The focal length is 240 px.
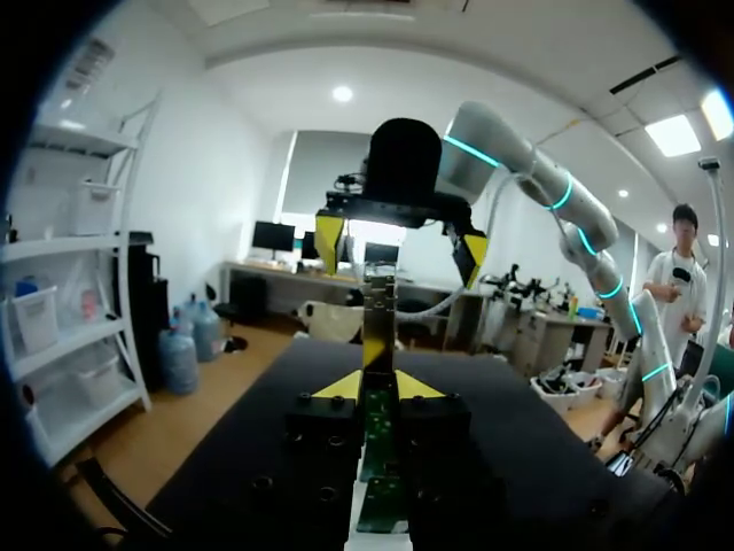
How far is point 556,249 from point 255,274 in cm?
410.3

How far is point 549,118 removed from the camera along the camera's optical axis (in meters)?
1.461

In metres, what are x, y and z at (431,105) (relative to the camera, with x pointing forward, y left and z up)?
(1.905, -0.540, 1.753)

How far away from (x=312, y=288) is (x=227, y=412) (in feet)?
8.878

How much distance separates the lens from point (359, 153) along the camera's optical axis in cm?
285.4

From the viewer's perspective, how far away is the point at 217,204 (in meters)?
1.986

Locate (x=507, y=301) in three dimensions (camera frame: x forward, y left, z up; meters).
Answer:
(2.120, -1.267, -0.194)

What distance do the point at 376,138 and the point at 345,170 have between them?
9.879ft

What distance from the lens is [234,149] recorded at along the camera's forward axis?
6.646 ft

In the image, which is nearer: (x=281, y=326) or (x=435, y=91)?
(x=435, y=91)

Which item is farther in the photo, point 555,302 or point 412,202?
point 555,302

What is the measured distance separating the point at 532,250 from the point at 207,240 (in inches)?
151.25

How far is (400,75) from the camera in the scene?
1508 mm

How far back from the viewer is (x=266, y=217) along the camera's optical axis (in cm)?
297.6

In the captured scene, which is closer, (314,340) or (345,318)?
(314,340)

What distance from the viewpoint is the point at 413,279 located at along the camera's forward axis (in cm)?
277.3

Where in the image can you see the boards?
(381, 460)

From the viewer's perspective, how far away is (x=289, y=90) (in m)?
1.762
